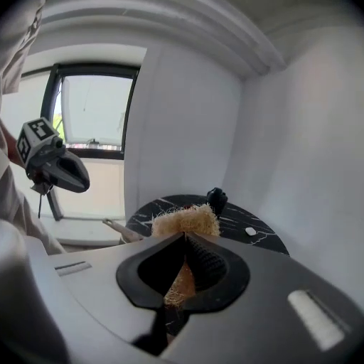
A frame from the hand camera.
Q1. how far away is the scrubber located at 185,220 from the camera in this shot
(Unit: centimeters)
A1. approx. 11.6 cm

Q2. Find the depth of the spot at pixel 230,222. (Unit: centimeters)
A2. approx. 52.4 cm

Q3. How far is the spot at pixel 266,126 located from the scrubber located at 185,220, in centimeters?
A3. approx. 99.5 cm

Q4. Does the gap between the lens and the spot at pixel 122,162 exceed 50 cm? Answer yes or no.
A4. yes

